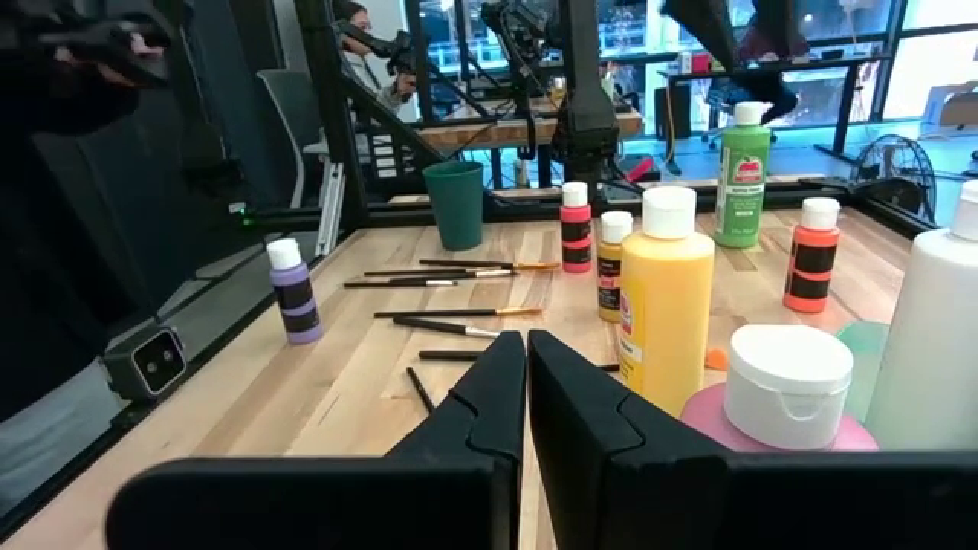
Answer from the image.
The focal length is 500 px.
the orange bottle at (x=816, y=231) left/right from fingers: right 26.9 cm
required fingertip move to reach the tall white bottle at (x=922, y=417): right 21.1 cm / down 10.1 cm / forward 11.4 cm
fingertip plane to the orange bottle at (x=816, y=231): 31.1 cm
finger-to-purple bottle at (x=291, y=272) gap: 39.7 cm
the tall yellow bottle at (x=667, y=252) left-right offset from the fingertips: right 8.3 cm
